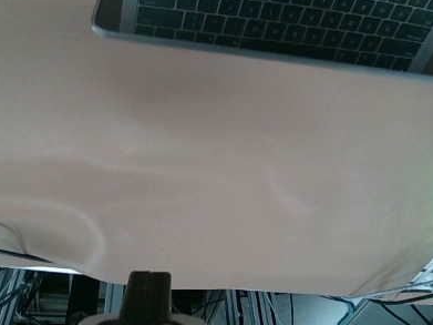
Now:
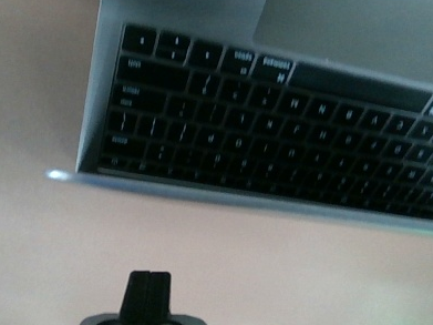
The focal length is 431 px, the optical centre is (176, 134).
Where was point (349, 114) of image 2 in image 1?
out of view
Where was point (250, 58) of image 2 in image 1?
out of view
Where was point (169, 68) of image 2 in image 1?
out of view
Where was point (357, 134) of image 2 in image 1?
out of view
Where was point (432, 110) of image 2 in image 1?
out of view
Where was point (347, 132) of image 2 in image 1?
out of view
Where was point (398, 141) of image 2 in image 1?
out of view
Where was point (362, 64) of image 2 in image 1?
out of view
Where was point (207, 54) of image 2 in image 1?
out of view
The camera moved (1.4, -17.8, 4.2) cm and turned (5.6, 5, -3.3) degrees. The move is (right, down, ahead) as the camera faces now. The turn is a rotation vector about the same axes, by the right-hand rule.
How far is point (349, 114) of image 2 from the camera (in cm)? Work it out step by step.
Match in image 1: out of view, so can't triangulate
Depth by eye: about 27.2 cm
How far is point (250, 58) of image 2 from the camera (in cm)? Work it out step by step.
Match in image 1: out of view, so can't triangulate
Depth by eye: about 24.6 cm
